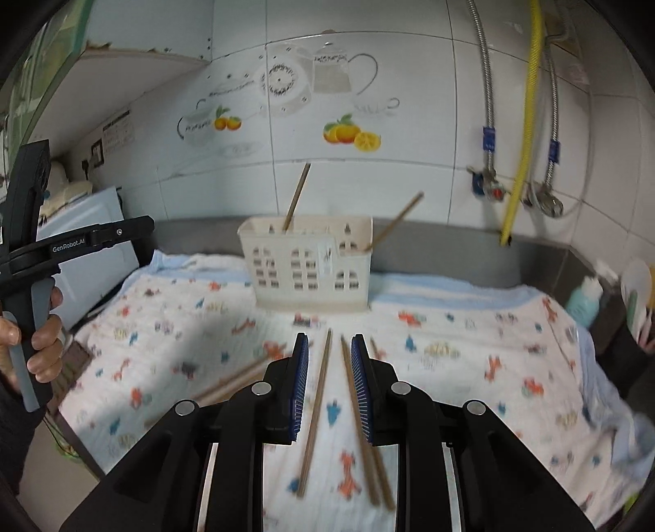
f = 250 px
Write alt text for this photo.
A black gripper reaches toward wooden sticks and a white slotted basket on a patterned cloth in a tiled kitchen.

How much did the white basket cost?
The photo doesn't show the basket's price, so I can't tell.

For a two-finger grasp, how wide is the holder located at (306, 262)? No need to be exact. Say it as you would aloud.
one hundred eighty-seven millimetres

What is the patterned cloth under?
The white basket and some sticks

